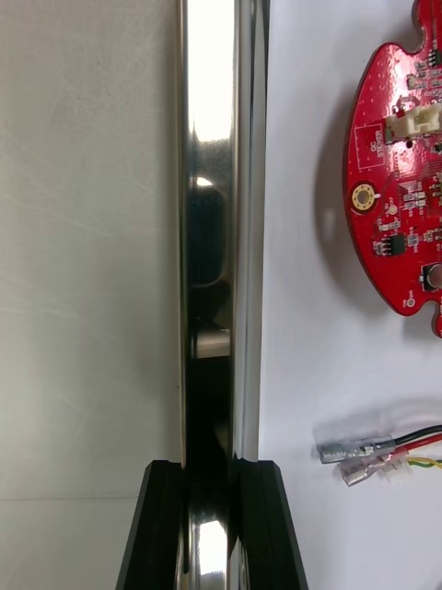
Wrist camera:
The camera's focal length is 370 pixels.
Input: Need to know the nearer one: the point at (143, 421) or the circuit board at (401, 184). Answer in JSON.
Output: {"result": "circuit board at (401, 184)"}
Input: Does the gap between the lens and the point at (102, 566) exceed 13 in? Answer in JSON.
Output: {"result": false}
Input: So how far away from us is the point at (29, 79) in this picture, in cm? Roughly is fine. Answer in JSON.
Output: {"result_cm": 10}
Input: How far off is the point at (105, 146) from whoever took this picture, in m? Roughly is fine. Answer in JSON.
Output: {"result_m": 0.11}
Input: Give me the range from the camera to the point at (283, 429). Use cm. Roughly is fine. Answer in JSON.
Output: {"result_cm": 13}
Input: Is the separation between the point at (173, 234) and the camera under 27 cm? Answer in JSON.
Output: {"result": true}
